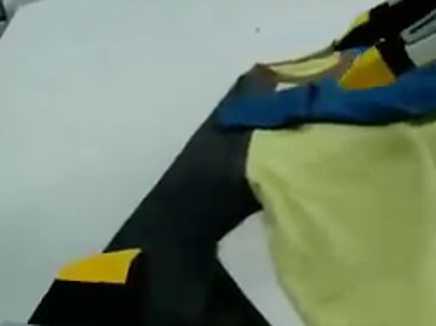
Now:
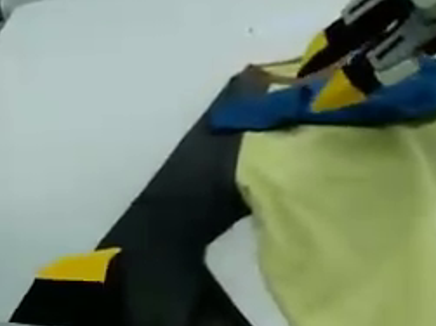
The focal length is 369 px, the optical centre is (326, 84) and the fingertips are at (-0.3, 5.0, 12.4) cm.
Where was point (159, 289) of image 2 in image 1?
[172, 283]
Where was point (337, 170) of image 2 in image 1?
[345, 168]
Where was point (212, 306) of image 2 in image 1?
[226, 299]
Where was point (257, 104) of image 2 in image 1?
[265, 103]
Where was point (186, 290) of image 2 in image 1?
[199, 284]
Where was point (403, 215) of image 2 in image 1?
[410, 211]
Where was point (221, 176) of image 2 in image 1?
[232, 172]
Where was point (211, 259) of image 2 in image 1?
[223, 254]
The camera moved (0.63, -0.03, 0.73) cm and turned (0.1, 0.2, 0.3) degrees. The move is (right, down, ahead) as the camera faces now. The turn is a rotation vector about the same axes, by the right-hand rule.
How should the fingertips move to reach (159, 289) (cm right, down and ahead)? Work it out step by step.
In image 1: (172, 283)
Lens distortion: too large to triangulate
Depth by eye ≈ 17.4 cm
Right of the camera ≈ -9.7 cm
Down from the camera ≈ 11.9 cm
From the fingertips = (right, down, depth) - fingertips = (-9.7, 11.9, 17.4) - (-0.3, 5.0, 12.4) = (-9.4, 6.9, 5.0) cm
Between the fingers? no
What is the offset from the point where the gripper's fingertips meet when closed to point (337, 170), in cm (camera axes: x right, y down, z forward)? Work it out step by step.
In image 1: (345, 168)
Lens distortion: small
Corrected for the turn = (345, 168) rotated by (-0.1, -0.2, -0.3) degrees = (344, 169)
Disparity in x = 344 - 337 = 7 px, too small to triangulate
Depth by eye ≈ 30.0 cm
Right of the camera = (x - centre x) × depth / focal length = (337 - 326) × 30.0 / 369 = 0.9 cm
Down from the camera = (y - centre y) × depth / focal length = (170 - 84) × 30.0 / 369 = 7.0 cm
From the fingertips = (right, down, depth) - fingertips = (0.9, 7.0, 30.0) - (-0.3, 5.0, 12.4) = (1.2, 2.0, 17.6) cm
Between the fingers? no
